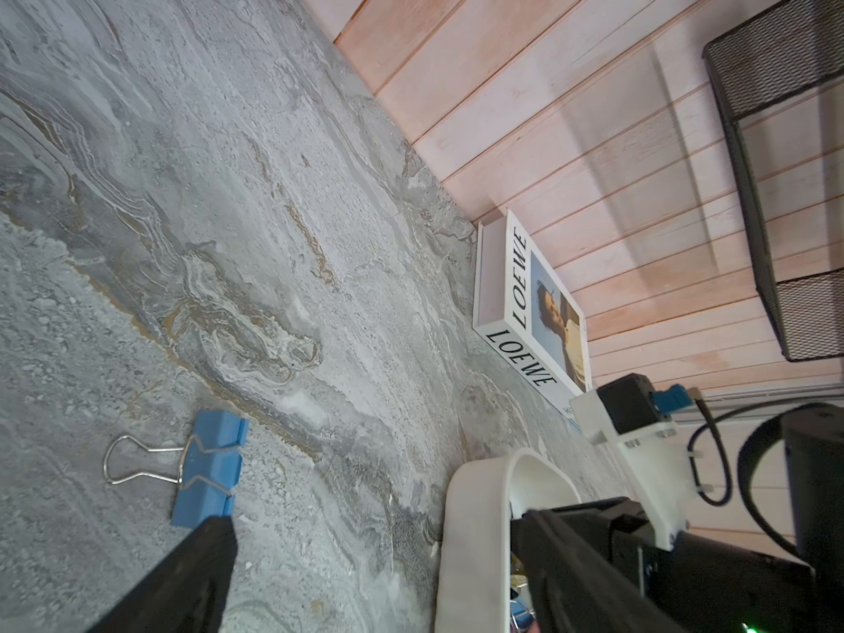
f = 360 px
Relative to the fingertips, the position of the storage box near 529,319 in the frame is higher.
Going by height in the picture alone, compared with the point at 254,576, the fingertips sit higher.
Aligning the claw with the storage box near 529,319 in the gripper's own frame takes 0.184 meters to the right and 0.103 meters down.
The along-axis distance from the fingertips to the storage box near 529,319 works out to 0.324 meters.
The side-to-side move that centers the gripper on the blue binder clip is 0.079 meters to the left.
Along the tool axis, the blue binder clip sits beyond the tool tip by 0.053 meters.
